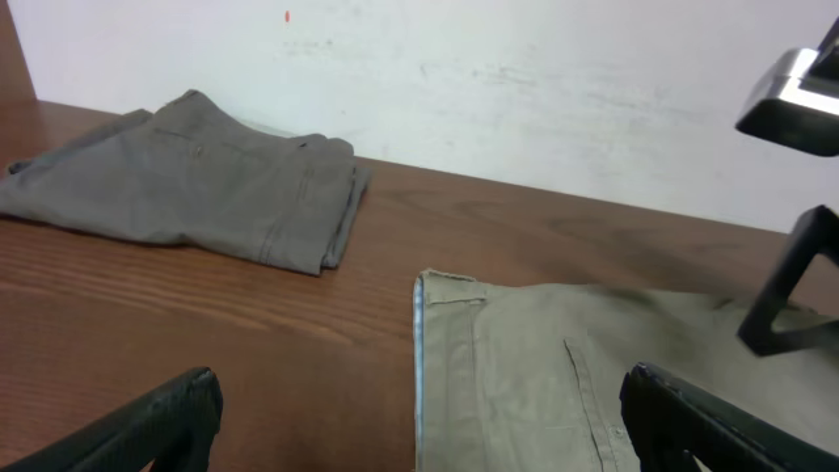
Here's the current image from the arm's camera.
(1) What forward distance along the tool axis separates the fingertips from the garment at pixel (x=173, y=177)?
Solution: 33.4 cm
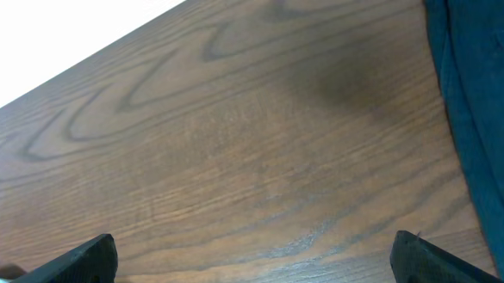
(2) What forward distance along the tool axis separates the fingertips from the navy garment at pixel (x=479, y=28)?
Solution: 18.5 cm
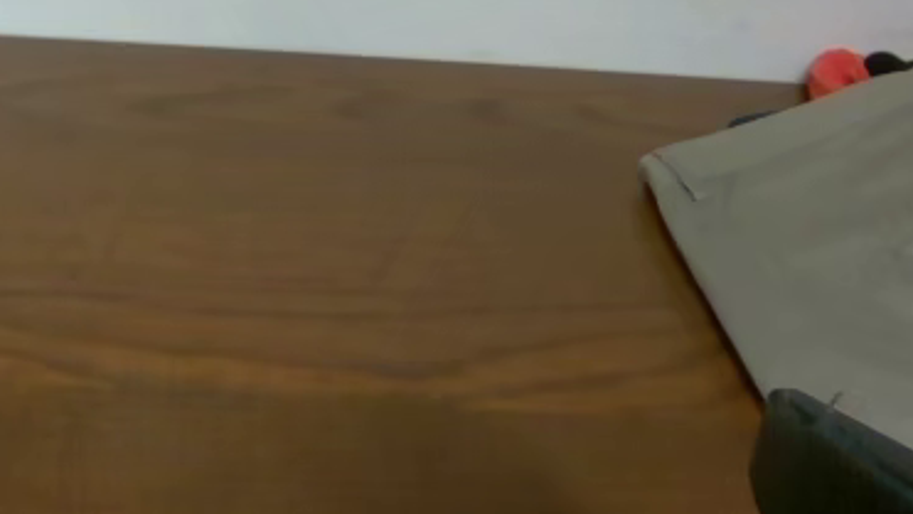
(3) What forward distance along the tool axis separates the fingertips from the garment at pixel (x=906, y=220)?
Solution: 29.1 cm
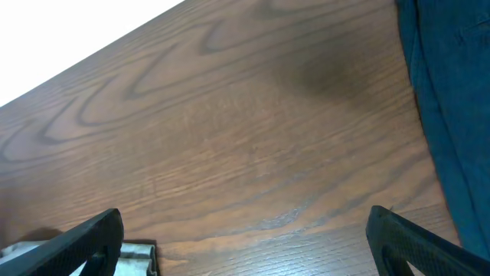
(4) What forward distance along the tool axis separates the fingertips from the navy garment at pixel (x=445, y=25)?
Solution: 18.5 cm
